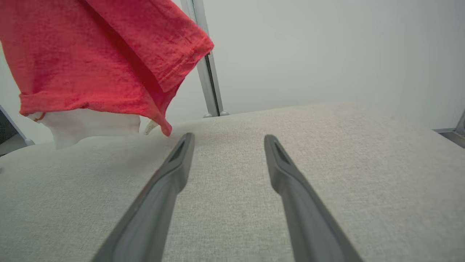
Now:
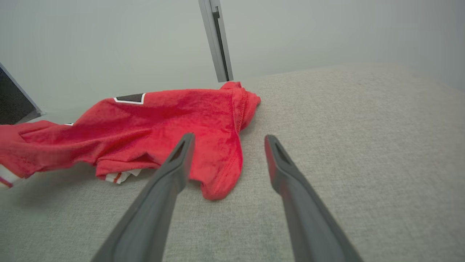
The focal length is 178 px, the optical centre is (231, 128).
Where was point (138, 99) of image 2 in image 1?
moved
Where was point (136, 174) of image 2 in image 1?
hidden
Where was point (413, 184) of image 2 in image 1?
[391, 242]
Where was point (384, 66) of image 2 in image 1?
[363, 106]
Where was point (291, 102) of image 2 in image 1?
hidden
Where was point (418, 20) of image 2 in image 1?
[394, 57]
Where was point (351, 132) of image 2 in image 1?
[332, 182]
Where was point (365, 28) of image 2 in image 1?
[345, 65]
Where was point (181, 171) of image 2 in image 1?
on the gripper
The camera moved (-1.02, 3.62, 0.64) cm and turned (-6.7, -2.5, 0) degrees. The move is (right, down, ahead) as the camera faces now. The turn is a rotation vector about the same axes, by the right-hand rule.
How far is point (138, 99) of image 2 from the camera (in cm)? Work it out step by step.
In image 1: it moved, so can't triangulate
Estimated depth ~ 20.7 cm
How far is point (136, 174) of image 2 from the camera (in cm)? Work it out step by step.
In image 1: hidden, so can't triangulate
Estimated depth ~ 21.0 cm
